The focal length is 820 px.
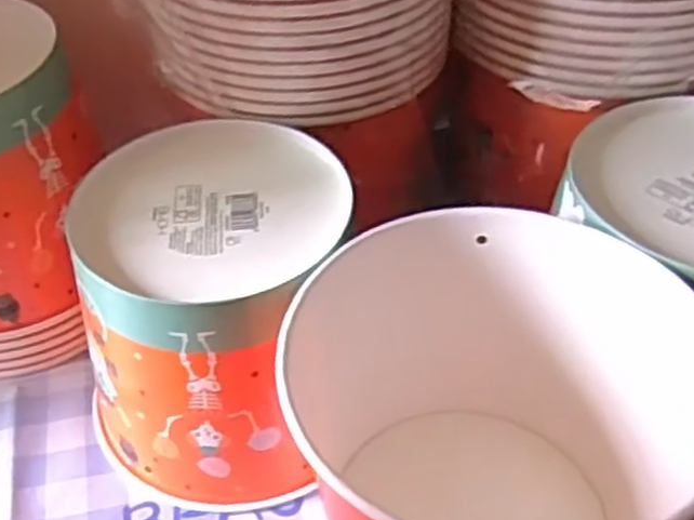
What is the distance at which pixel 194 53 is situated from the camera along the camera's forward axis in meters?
0.40

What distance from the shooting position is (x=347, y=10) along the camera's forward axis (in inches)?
14.84

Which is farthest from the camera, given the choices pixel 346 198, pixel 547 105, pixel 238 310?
pixel 547 105

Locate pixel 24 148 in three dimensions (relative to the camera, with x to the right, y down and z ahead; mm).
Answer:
(-163, -56, 405)

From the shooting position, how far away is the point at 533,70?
431mm

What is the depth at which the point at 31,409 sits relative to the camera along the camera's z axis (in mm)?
450

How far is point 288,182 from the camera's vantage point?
0.39 meters

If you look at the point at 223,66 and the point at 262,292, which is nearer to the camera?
the point at 262,292

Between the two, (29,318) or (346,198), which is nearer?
(346,198)

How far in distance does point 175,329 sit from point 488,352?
6.02 inches

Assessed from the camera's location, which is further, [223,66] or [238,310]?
[223,66]

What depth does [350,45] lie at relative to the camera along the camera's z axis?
39.2 cm

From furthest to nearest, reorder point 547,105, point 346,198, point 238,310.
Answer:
1. point 547,105
2. point 346,198
3. point 238,310

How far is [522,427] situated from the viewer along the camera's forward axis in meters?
0.41

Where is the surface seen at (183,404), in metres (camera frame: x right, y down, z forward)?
(-0.074, 0.065, 0.361)

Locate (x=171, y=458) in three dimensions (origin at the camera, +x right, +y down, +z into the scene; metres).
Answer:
(-0.086, 0.097, 0.391)

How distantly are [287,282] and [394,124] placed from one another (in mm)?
143

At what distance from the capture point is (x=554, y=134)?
0.44 m

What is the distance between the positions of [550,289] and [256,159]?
0.500 feet

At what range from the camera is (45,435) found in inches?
17.21

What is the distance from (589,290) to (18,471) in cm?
30.2

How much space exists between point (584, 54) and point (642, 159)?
0.191ft

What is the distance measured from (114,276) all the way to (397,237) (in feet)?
0.40
